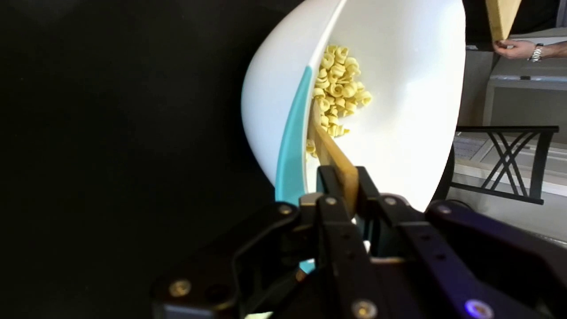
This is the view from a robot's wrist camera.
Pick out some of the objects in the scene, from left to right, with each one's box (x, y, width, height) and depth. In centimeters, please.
1. white bowl: [241, 0, 224, 211]; 39.7 cm
2. yellow pasta piece: [312, 87, 13, 11]; 41.1 cm
3. yellow pasta piece: [317, 98, 13, 15]; 42.5 cm
4. yellow pasta piece: [321, 53, 13, 17]; 39.5 cm
5. yellow pasta piece: [327, 83, 17, 14]; 43.3 cm
6. yellow pasta piece: [329, 64, 17, 14]; 40.4 cm
7. yellow pasta piece: [334, 47, 15, 17]; 40.8 cm
8. yellow pasta piece: [342, 82, 15, 16]; 41.5 cm
9. yellow pasta piece: [355, 91, 17, 15]; 42.9 cm
10. black metal chair: [450, 126, 109, 79]; 171.9 cm
11. silver wristwatch: [528, 43, 16, 19]; 110.5 cm

